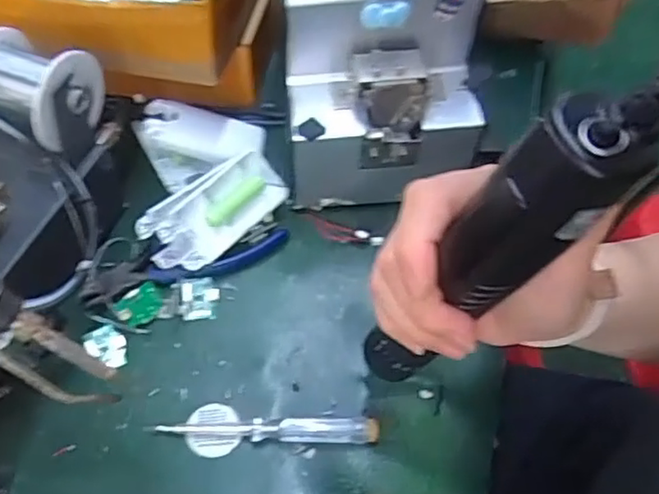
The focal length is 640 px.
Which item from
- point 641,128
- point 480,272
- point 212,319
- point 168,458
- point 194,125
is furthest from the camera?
point 194,125

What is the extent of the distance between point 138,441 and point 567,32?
0.479m

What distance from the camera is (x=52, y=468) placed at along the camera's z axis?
0.367 metres

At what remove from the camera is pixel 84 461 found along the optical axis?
37.1 centimetres

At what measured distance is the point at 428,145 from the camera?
1.437 ft

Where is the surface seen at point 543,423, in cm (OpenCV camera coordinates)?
(16.2, 13.8, 52.2)

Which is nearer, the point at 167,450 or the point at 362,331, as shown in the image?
the point at 167,450

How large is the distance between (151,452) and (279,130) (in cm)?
27.5

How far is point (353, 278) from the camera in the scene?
45.3 centimetres

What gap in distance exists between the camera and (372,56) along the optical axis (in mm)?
432

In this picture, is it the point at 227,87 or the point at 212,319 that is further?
the point at 227,87

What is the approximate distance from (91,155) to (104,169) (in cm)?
2.0

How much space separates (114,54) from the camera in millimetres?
440

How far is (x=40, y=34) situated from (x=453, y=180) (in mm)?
322

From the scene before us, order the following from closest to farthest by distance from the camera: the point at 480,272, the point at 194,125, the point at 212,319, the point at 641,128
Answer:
the point at 641,128
the point at 480,272
the point at 212,319
the point at 194,125

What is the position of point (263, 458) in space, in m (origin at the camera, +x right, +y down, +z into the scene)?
(-0.041, 0.127, 0.379)

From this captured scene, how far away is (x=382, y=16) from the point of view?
0.410 meters

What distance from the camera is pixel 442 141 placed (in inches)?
17.19

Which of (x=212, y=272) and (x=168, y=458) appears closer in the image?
(x=168, y=458)

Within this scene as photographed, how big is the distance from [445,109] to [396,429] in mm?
209

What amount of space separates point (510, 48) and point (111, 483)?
483mm

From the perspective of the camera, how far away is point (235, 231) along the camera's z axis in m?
0.449

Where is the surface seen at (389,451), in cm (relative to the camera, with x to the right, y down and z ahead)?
(3.4, 12.4, 39.1)
